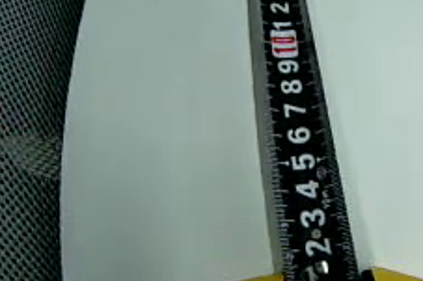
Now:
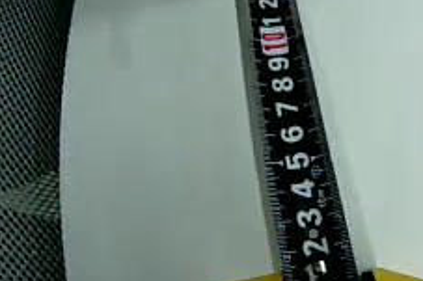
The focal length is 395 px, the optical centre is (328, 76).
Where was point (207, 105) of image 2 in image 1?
[211, 28]
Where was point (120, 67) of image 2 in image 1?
[136, 0]
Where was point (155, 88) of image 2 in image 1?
[166, 15]
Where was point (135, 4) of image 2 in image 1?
out of view
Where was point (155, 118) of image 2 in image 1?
[163, 38]
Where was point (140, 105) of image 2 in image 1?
[151, 28]
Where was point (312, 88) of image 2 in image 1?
[303, 8]
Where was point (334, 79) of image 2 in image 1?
[324, 11]
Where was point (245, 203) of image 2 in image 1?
[235, 108]
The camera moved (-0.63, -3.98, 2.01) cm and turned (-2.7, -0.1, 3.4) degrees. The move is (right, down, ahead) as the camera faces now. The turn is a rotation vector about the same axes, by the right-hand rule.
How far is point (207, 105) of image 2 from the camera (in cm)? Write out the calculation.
In image 1: (211, 28)
Lens distortion: small
With the camera's turn undone = (211, 28) rotated by (2.7, 0.1, -3.4) degrees = (208, 16)
Disparity in y = 16 - 105 = -89 px
Pixels from centre = 16 - 76 = -60 px
Depth = (focal length × move down - pixels from centre × move ahead) / disparity = (395 × (-3.98) - (-60) × 2.01) / (-89) = (-1572.1 - (-120.6)) / (-89) = -1451.5 / (-89) = 16.3 cm
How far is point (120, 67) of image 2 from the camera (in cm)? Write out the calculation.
In image 1: (136, 0)
Lens distortion: too large to triangulate
Estimated depth ≈ 17.0 cm
